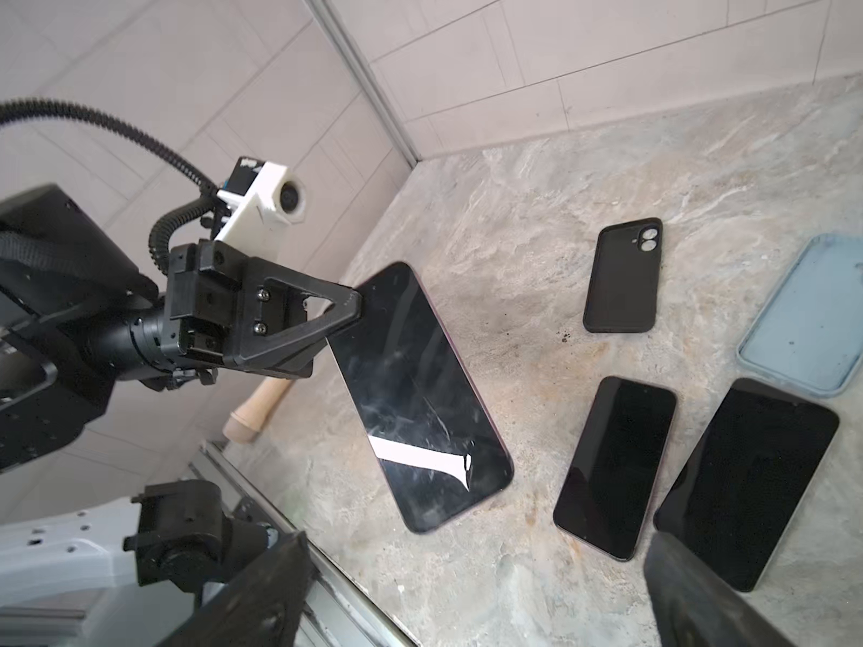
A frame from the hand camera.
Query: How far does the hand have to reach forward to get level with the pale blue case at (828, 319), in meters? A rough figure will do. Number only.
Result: 0.22
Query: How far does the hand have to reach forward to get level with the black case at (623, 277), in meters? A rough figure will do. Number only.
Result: 0.35
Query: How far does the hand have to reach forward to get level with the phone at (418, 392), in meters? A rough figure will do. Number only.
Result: 0.12
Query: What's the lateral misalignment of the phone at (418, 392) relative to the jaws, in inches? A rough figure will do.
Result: 1 to the left
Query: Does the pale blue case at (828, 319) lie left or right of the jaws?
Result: right
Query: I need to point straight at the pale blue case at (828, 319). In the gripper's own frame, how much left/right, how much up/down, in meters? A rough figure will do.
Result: 0.31 to the right and 0.03 down
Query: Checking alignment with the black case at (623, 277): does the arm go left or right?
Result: right
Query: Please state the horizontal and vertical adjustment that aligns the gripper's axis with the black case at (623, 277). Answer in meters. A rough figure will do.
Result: 0.18 to the right and 0.03 down
